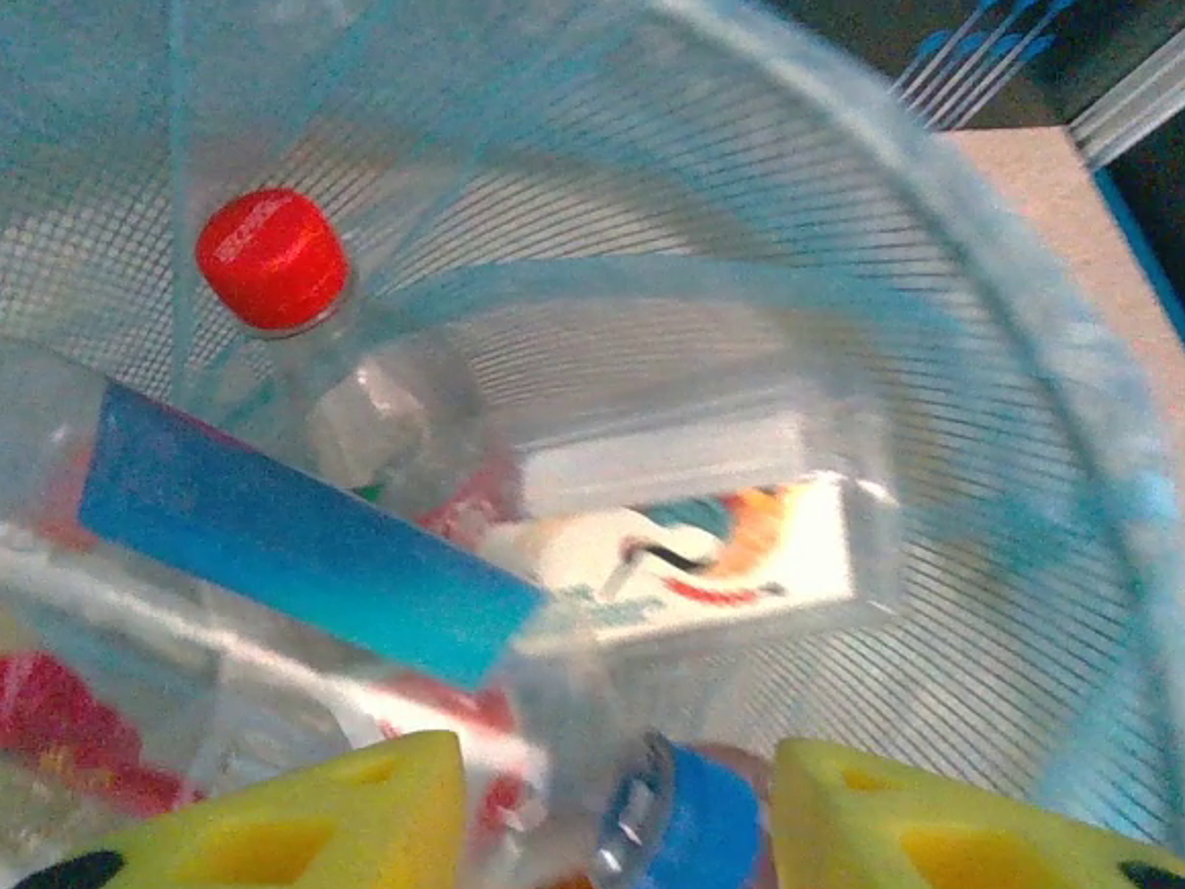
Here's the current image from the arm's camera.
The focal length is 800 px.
is the red cap near <270, 256> thinner than 0.6 inches across
No
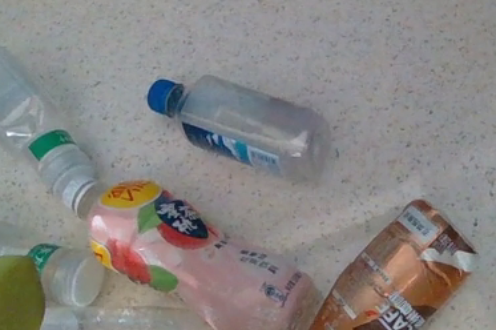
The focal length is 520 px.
is the blue-capped bottle near <278, 136> thinner than 3.6 inches across
Yes
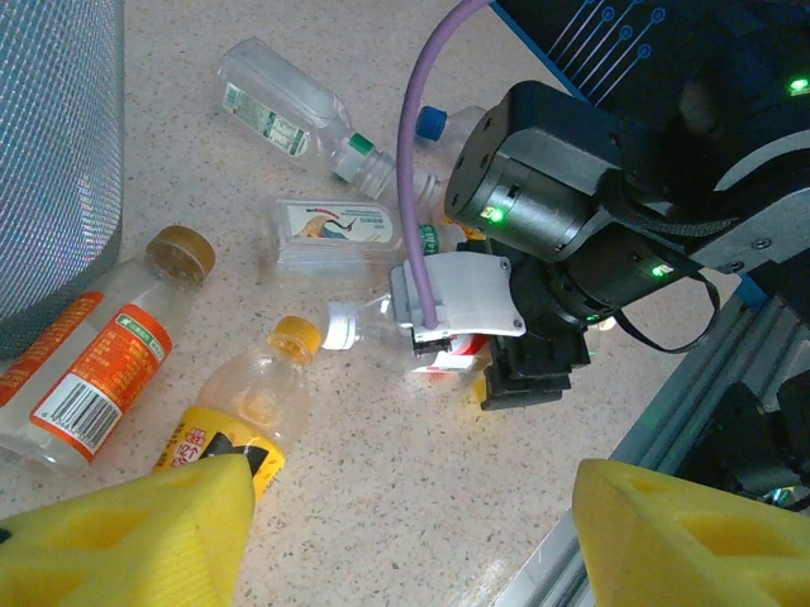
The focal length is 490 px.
is the yellow cap near <294, 335> thinner than 0.5 inches across
No
